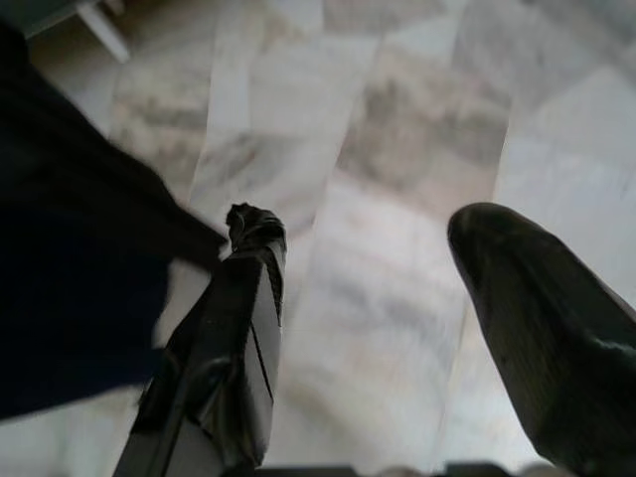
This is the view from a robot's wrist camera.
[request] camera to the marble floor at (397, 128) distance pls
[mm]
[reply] 818
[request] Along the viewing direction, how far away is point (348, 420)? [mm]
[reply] 644
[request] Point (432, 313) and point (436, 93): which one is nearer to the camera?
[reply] point (432, 313)
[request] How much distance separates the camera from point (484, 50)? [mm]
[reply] 841
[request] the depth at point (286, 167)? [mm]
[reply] 853
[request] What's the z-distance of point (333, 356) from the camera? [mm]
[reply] 686
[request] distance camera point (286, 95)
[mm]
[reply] 924
